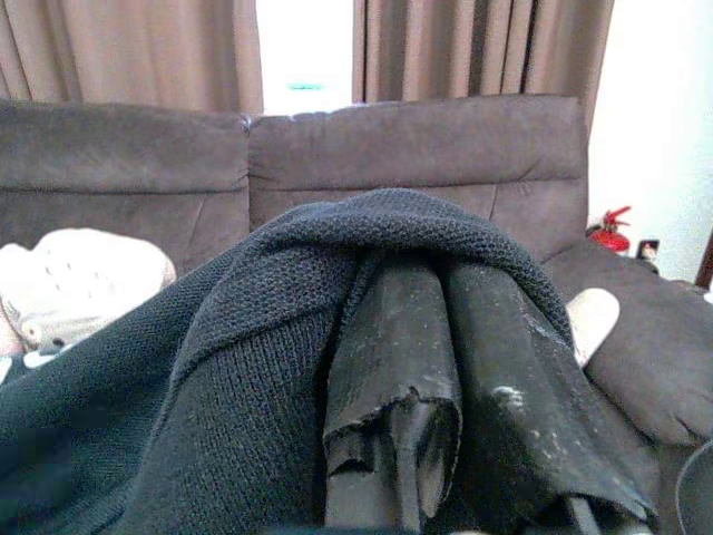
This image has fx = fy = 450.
Measured from the camera, the closer of pixel [361, 221] and pixel [115, 398] is pixel [361, 221].
Pixel [494, 301] has a depth from the camera of 67 mm.
Ranking pixel [232, 507] and pixel [525, 31] by depth, the farther comes out as pixel [525, 31].
From the look of it, pixel [96, 37] is 1174 mm from the camera.
The distance of pixel [361, 221] from pixel [525, 31] is about 1353 mm.
